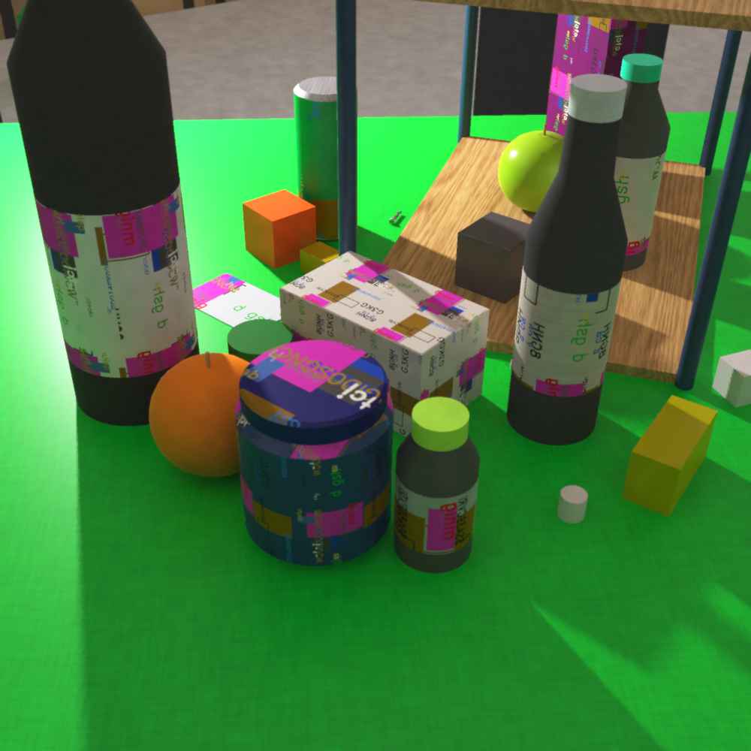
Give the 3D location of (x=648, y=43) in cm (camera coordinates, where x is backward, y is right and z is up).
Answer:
(-251.7, 70.3, 85.4)

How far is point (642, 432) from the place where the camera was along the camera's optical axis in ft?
2.15

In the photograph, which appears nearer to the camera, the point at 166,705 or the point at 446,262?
the point at 166,705

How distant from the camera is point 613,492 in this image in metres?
0.61

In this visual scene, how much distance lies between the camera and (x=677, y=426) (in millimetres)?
600

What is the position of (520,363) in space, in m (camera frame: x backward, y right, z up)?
(-0.625, 0.093, 0.008)

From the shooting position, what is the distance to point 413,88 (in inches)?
135.02

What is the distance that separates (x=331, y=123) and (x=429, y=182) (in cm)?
19.7

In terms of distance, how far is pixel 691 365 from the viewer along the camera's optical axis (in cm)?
68.2

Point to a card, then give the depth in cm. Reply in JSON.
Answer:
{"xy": [235, 301], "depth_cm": 78.6}

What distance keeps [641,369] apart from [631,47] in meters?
0.33

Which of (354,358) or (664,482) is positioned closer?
(354,358)

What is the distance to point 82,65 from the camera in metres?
0.52

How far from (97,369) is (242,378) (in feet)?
0.50

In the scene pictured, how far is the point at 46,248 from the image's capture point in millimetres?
599

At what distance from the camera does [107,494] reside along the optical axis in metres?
0.60

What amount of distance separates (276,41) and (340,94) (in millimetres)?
3420

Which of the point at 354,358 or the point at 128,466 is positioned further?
the point at 128,466
